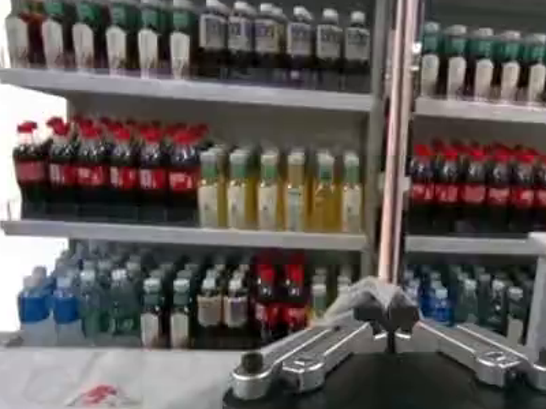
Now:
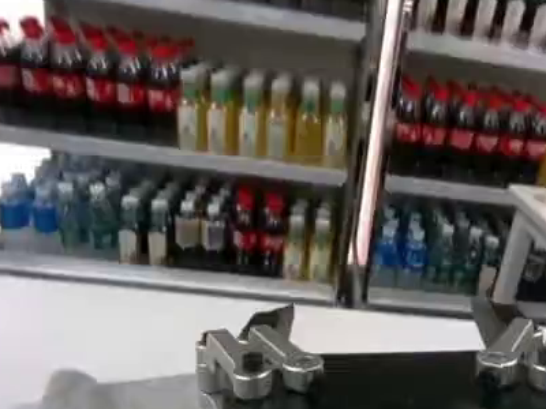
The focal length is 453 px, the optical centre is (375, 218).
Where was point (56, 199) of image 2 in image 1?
[77, 288]
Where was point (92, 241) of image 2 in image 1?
[113, 328]
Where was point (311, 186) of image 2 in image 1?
[331, 252]
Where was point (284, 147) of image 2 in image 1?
[302, 217]
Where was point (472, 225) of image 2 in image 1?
[494, 279]
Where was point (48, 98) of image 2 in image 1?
[73, 190]
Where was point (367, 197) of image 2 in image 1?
[389, 258]
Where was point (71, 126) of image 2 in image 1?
[94, 214]
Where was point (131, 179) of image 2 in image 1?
[151, 262]
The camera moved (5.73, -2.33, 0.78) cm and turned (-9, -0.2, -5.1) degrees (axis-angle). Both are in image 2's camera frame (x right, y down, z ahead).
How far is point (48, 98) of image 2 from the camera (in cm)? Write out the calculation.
Match in image 1: (73, 190)
Lens distortion: small
Corrected for the turn = (73, 190) rotated by (9, 0.2, 5.1) degrees = (74, 90)
Shift in x = 74 − 48 = 26 px
Pixels from centre = 74 − 375 = -301 px
Depth = (focal length × move right − pixels from centre × move ahead) / shift = (453 × 5.73 − (-301) × 0.78) / 26 = (2595.69 − (-234.78)) / 26 = 2830.47 / 26 = 108.9 cm
